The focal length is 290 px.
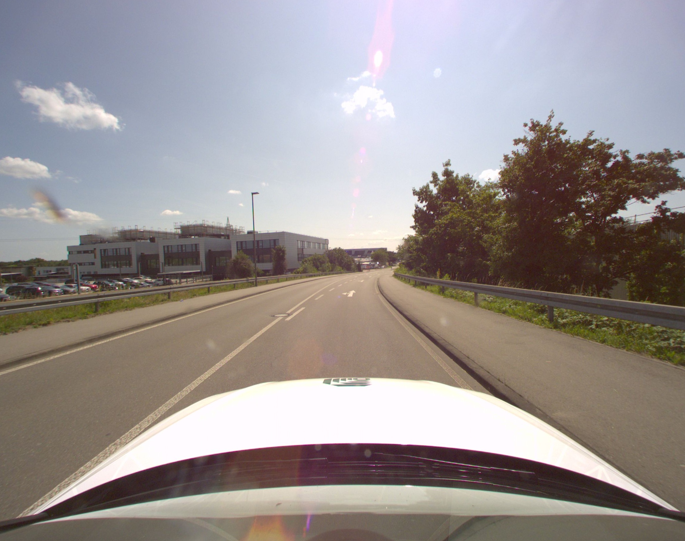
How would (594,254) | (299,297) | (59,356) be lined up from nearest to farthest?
(59,356)
(594,254)
(299,297)

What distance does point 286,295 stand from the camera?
1735cm

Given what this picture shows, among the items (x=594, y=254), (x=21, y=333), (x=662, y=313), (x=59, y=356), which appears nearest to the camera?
(x=662, y=313)

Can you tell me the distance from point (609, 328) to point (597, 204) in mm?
4882

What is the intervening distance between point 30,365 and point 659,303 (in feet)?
32.1

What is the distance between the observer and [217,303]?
12.5m

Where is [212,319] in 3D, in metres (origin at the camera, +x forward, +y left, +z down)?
(8.87, 4.00, 1.50)

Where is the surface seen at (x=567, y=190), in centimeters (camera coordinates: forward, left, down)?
(976, -762, -265)

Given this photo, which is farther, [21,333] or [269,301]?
[269,301]

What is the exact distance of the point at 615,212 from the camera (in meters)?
9.33

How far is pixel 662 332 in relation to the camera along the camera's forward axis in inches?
186

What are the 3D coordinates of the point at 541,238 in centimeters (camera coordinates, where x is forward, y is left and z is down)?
(1129, -777, -123)

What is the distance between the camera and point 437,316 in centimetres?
820

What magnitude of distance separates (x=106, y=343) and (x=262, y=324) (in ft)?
11.0

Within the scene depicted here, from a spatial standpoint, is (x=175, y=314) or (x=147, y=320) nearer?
(x=147, y=320)

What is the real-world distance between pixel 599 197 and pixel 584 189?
0.52 metres

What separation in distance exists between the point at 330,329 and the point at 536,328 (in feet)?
15.0

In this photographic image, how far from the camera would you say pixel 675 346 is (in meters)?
4.34

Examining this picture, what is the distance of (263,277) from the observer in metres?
28.0

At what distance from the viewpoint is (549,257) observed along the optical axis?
10499 mm

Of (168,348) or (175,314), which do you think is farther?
(175,314)

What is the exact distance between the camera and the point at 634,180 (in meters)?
8.25

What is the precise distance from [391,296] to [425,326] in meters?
7.76
